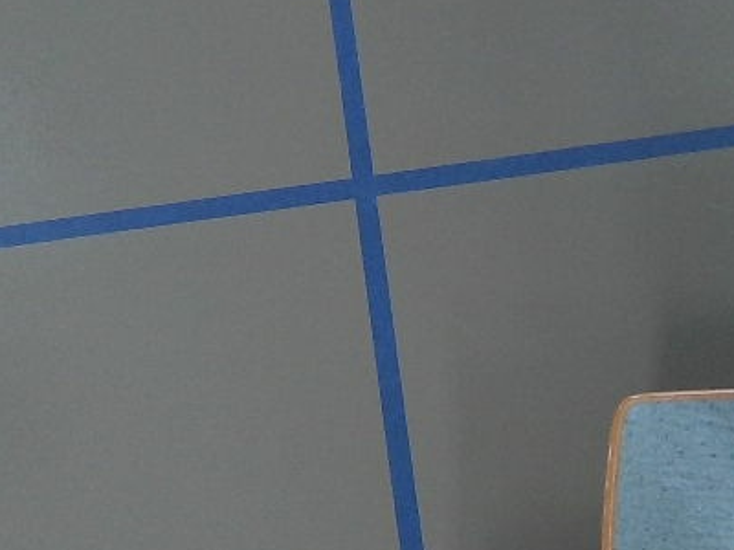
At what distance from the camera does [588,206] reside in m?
0.39

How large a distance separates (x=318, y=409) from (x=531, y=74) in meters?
0.18

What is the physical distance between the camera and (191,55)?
41.4cm

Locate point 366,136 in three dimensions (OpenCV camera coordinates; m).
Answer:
(0.000, -0.064, 0.402)

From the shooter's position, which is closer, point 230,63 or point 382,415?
point 382,415

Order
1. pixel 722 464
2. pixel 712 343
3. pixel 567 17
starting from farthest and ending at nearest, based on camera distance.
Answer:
pixel 567 17 → pixel 712 343 → pixel 722 464

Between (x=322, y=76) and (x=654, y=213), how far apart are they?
6.54 inches

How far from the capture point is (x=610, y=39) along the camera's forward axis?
405mm

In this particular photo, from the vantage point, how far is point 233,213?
0.40 meters

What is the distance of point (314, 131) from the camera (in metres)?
0.40

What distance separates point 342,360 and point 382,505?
0.218 feet

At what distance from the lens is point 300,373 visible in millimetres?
381

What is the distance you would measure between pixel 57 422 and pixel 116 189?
111 mm

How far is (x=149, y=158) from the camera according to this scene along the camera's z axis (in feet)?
1.33

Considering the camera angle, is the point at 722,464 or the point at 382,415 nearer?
the point at 722,464

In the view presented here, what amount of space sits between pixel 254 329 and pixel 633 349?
170mm

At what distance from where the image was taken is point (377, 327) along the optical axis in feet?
1.26

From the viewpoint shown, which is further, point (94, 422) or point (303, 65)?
point (303, 65)

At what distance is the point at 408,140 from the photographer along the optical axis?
1.313ft

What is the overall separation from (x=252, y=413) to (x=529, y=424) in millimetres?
123

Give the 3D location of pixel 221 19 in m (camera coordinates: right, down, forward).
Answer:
(-0.070, -0.122, 0.417)

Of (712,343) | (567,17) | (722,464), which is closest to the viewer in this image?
(722,464)

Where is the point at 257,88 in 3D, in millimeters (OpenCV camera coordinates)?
(-51, -87, 409)
